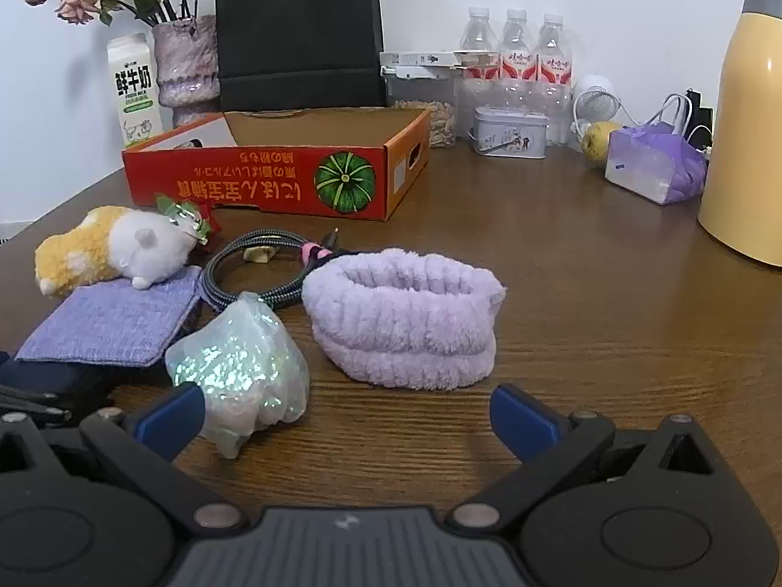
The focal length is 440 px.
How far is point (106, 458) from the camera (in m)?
0.067
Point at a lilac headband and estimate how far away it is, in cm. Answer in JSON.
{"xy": [401, 312], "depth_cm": 19.7}
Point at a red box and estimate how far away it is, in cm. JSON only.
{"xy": [253, 187], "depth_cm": 43.1}
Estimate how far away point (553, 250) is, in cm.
34.5
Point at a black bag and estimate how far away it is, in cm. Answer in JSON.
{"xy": [298, 27], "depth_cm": 57.2}
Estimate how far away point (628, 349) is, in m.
0.230
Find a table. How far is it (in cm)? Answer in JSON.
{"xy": [585, 306], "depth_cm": 27.2}
